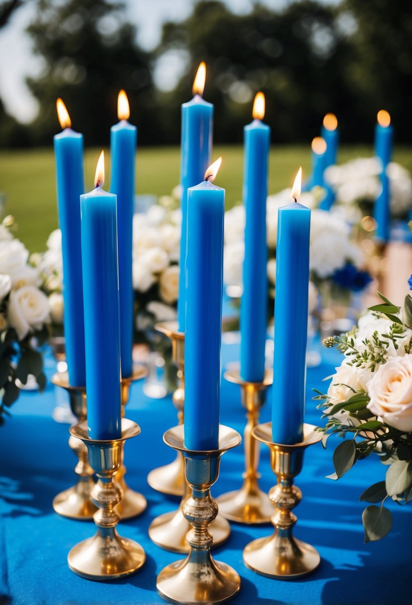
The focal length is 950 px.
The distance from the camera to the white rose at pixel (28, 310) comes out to 0.912 metres.
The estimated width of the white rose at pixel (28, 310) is 0.053 metres.
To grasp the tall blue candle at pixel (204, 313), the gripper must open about 0.025 metres.
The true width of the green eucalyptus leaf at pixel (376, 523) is 0.023 metres.
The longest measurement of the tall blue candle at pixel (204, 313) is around 0.214 metres.
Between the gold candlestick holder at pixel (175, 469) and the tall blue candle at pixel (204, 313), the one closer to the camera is the tall blue candle.
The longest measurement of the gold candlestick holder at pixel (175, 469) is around 0.164 metres.
